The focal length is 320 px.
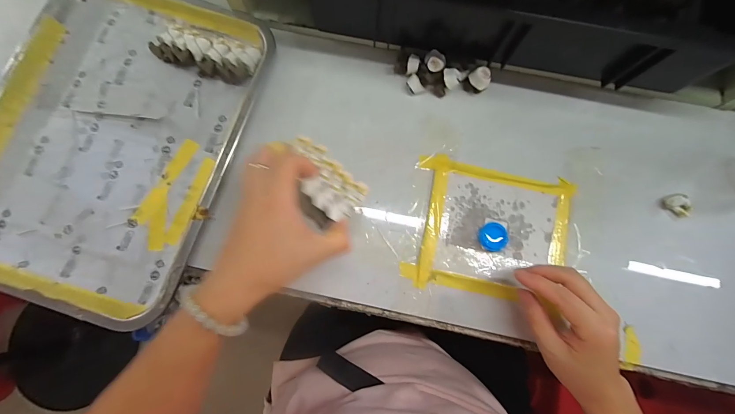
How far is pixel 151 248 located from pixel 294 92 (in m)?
0.226

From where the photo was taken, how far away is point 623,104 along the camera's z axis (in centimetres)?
37.7

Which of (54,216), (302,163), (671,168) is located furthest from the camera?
(671,168)

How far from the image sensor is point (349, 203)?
0.263 metres

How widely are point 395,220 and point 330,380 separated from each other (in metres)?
0.203

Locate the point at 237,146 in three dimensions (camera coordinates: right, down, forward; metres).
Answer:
(-0.136, -0.063, 0.333)

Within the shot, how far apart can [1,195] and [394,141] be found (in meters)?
0.421

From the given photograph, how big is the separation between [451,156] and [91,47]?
0.432 metres

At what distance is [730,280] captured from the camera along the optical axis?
0.340 meters

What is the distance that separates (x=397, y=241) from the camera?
0.341m

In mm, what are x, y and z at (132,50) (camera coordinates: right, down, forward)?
(-272, -180, 369)

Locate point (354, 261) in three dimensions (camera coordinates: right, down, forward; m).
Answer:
(-0.014, 0.058, 0.338)

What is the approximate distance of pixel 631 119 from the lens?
1.203 ft

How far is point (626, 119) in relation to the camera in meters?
0.366

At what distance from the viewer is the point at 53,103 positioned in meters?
0.359

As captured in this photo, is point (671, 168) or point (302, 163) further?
point (671, 168)

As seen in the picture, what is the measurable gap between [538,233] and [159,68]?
460 mm

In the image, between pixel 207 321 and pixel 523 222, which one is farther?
pixel 523 222

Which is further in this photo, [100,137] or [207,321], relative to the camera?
[100,137]

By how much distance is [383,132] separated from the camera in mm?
362

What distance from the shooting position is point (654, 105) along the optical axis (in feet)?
1.226

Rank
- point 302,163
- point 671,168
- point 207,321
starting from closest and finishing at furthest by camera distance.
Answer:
point 207,321, point 302,163, point 671,168

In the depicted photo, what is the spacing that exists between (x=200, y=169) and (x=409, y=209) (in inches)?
9.12
